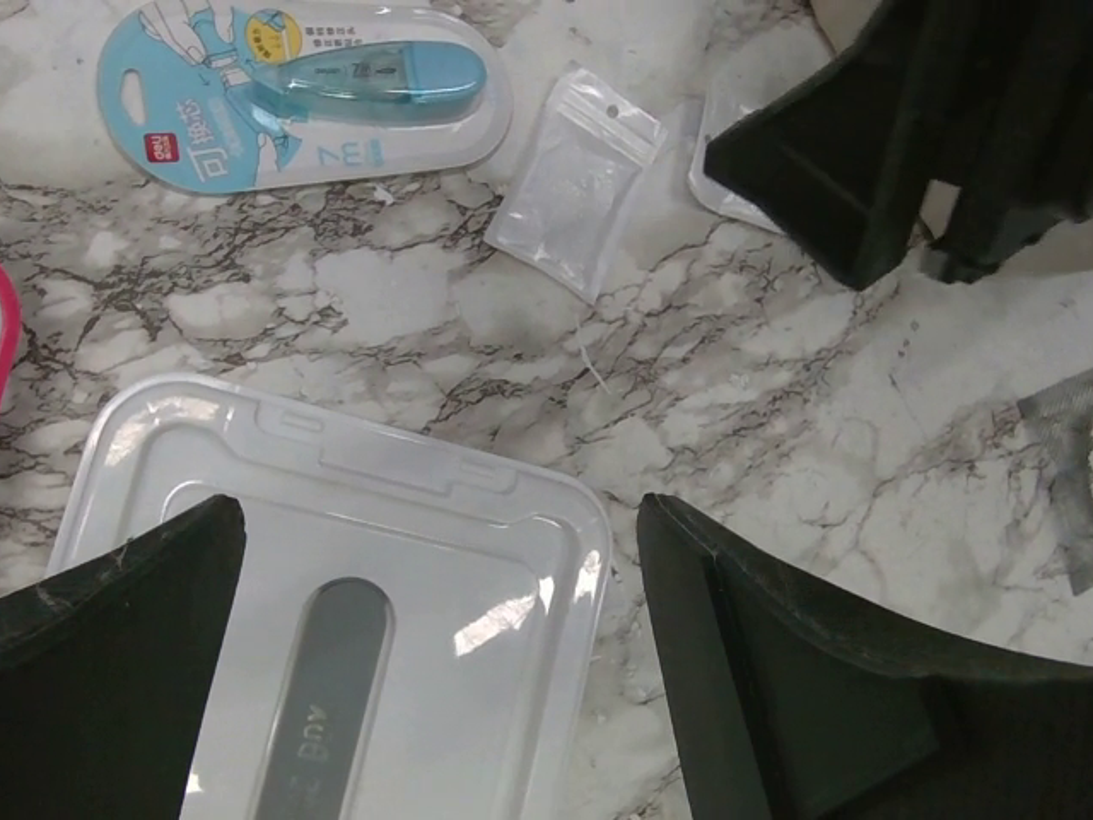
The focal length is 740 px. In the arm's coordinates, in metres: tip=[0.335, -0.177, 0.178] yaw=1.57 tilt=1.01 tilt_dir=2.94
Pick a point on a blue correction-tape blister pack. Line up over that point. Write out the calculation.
Blue correction-tape blister pack: at (296, 86)
Going straight down, the gripper lands at: (340, 507)
Gap right in the picture ≈ -0.021 m
Gap up in the picture ≈ 0.168 m
Picture right, in the arm's axes = (cos(yaw), sin(yaw)) = (cos(1.57), sin(1.57)) = (0.001, 1.000)
Picture up, in the arm's axes = (-sin(yaw), cos(yaw)) = (-1.000, 0.001)
Move = gap right × picture right + gap up × picture up = -0.021 × (0.001, 1.000) + 0.168 × (-1.000, 0.001) = (-0.168, -0.021) m
Target = tip + move = (0.335, -0.177) + (-0.168, -0.021) = (0.167, -0.198) m
Length of the move = √((-0.168)² + (-0.021)²) = 0.169 m
Lined up to begin with (within 0.02 m)? 0.169 ≥ 0.02, so no
